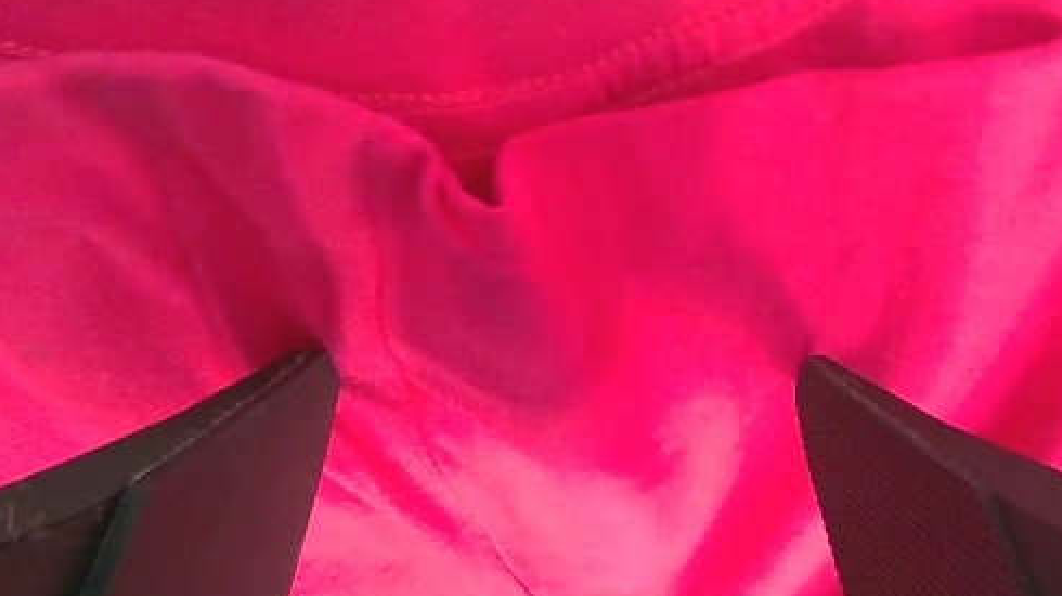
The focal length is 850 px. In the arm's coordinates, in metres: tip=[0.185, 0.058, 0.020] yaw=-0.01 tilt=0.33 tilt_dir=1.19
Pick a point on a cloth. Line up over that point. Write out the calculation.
Cloth: at (917, 113)
Spot straight below the gripper: (558, 375)
Gap right in the image ≈ 0.054 m
Gap up in the image ≈ 0.049 m
Image right, in the arm's axes = (cos(yaw), sin(yaw)) = (cos(-0.01), sin(-0.01)) = (1.000, -0.010)
Image up, in the arm's axes = (-sin(yaw), cos(yaw)) = (0.010, 1.000)
Move = gap right * image right + gap up * image up = 0.054 * (1.000, -0.010) + 0.049 * (0.010, 1.000) = (0.054, 0.048) m
Target = tip + move = (0.185, 0.058) + (0.054, 0.048) = (0.239, 0.106) m
Length of the move = sqrt(0.054^2 + 0.048^2) = 0.072 m
Already lined up (within 0.02 m)? 0.072 >= 0.02, so no
